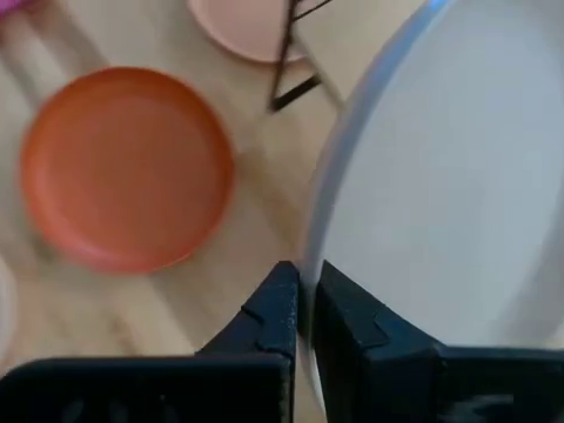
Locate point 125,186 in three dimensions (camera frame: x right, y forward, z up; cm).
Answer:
(-15.6, 37.2, 2.5)

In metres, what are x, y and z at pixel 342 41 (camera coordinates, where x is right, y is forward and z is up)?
(0.043, 0.272, 0.121)

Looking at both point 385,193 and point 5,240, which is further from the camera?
point 5,240

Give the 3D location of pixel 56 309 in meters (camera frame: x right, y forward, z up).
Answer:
(-0.219, 0.359, -0.096)

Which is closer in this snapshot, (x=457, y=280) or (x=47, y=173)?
(x=457, y=280)

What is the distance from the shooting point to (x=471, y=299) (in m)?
0.152

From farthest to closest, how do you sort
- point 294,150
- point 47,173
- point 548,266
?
1. point 294,150
2. point 47,173
3. point 548,266

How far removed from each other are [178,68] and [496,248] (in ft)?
1.164

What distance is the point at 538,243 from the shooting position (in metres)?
0.169

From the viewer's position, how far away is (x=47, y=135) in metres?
0.352

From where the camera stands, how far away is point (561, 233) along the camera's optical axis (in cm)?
17.3

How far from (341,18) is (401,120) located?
0.639 ft

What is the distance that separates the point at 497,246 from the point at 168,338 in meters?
0.317

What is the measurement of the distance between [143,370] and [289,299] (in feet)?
0.155

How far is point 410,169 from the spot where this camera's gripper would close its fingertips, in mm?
49

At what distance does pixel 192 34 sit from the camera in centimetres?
40.5

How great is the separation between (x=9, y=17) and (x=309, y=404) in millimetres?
503

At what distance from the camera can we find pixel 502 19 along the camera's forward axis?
0.383ft

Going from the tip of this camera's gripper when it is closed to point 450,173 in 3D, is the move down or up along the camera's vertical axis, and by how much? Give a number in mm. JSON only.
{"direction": "up", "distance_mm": 32}

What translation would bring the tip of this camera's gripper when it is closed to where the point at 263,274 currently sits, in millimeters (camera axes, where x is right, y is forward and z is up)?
(-25, 287, -46)

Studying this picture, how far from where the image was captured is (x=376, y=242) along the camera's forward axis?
12.0 cm

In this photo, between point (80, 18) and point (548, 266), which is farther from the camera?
point (80, 18)

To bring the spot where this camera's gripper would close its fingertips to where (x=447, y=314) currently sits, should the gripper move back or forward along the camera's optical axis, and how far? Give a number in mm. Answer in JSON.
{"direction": "forward", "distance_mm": 36}

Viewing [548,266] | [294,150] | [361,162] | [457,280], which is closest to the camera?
[361,162]

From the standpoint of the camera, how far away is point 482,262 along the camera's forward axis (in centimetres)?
15.3

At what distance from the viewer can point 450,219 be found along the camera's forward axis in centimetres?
13.9
